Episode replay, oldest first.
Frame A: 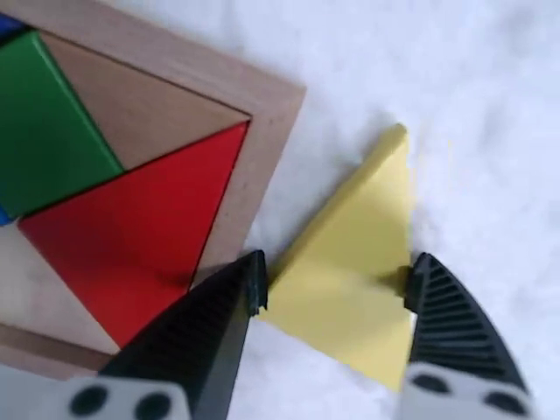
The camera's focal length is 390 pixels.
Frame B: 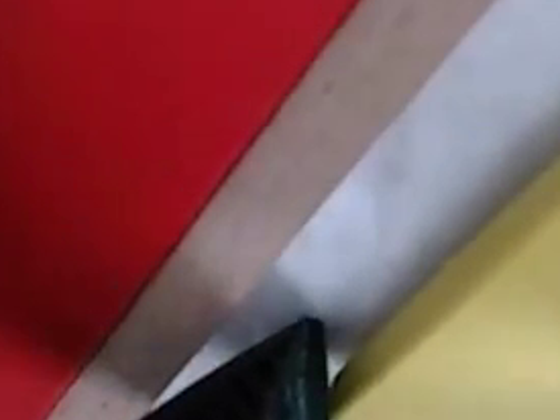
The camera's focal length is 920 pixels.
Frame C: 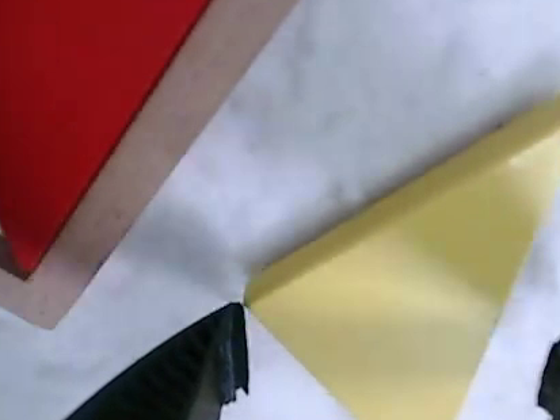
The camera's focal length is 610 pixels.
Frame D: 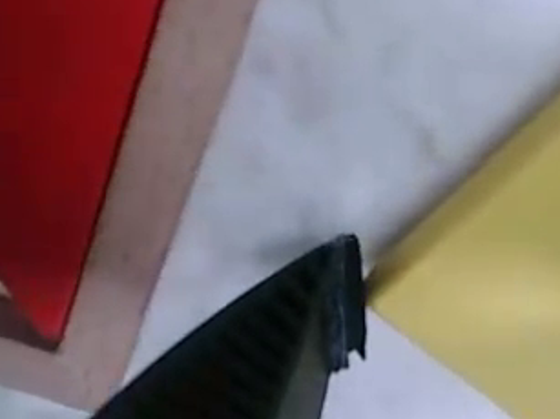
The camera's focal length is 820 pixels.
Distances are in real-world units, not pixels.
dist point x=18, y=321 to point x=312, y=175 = 0.050 meters
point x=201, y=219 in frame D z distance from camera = 0.124 meters
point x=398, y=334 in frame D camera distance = 0.128 meters
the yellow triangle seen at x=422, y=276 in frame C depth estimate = 0.110 meters
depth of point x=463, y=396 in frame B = 0.106 meters
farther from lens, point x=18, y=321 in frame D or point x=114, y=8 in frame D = point x=18, y=321 in frame D
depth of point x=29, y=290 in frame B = 0.107 meters
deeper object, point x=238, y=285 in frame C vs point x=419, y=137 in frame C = point x=238, y=285 in frame C
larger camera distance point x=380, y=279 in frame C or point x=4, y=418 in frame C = point x=4, y=418 in frame C
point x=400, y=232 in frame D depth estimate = 0.119 meters
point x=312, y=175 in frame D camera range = 0.117 meters
